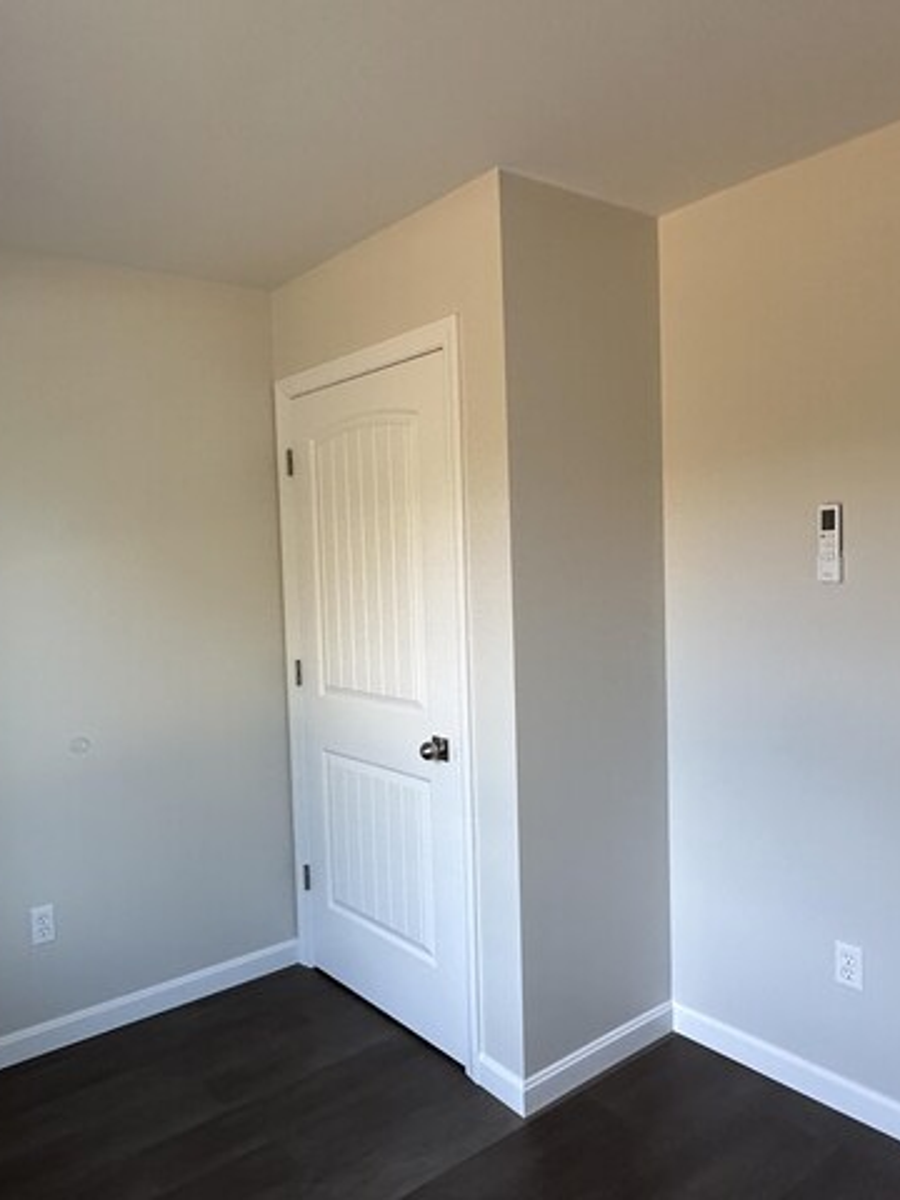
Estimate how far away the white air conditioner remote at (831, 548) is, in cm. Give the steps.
Endpoints: (830, 502), (829, 584)
Real span ~ 19.7 cm
Span in the image = sqrt((830 - 829)**2 + (584 - 502)**2) = 82 px
Focal length ~ 880 px
Depth = focal length * real span / span in the image = 880 * 19.7 / 82 = 211.4 cm
